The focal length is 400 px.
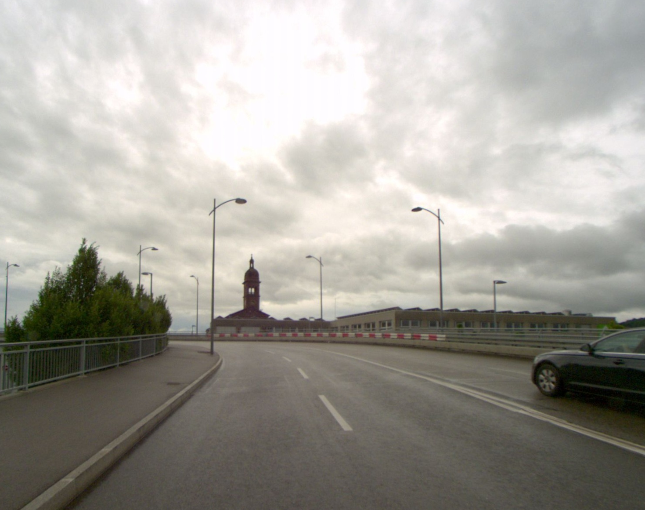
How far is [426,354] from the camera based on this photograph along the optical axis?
21.3 meters

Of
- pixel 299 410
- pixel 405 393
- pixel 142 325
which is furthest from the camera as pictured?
pixel 142 325

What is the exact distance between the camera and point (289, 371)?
46.5ft

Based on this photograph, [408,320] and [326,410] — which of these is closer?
[326,410]

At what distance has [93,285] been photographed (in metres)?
12.0

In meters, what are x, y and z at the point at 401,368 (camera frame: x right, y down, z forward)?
(2.78, 4.04, 14.32)

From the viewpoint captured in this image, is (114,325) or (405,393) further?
(114,325)

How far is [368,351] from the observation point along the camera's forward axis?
23.3 metres

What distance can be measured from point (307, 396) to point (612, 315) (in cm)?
8891

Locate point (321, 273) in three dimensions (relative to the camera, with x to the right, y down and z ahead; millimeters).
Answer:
(-303, 1860, 41040)

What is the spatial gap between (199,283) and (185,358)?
37.1 m

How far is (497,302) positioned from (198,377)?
21863mm

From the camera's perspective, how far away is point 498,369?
14.5 meters

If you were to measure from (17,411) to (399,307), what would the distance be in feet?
205

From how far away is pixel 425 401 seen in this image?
8.26 metres

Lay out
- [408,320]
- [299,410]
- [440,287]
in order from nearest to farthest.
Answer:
[299,410], [440,287], [408,320]

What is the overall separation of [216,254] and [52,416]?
16117 millimetres

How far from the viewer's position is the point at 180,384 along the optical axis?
9942 millimetres

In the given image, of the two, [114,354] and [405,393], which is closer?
[405,393]

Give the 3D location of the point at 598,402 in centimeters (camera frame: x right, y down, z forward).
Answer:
(459, 251, 710)

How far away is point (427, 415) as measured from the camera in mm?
7102

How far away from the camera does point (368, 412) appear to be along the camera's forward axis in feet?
23.9

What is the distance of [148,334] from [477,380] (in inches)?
513
